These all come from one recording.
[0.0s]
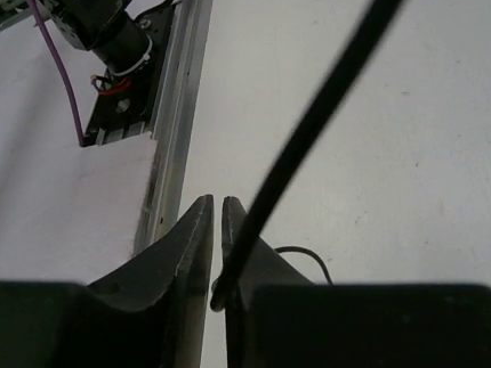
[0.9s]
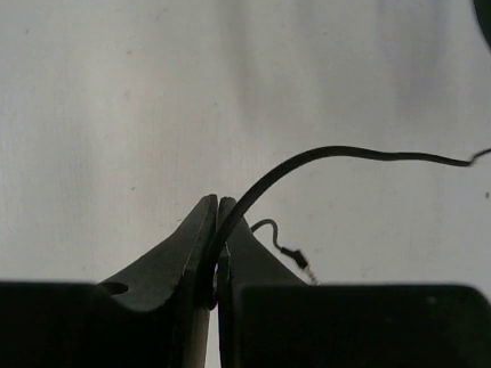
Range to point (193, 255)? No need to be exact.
96 mm
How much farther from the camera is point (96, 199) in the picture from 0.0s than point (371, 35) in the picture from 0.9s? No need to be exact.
83 mm
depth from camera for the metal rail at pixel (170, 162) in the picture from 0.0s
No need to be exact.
446 mm
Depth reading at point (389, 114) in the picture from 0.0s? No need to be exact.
343 mm
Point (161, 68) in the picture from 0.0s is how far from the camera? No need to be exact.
528 mm
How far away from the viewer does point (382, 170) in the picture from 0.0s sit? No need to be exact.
323 mm
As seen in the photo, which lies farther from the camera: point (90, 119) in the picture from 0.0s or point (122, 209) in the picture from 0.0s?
point (90, 119) in the picture from 0.0s
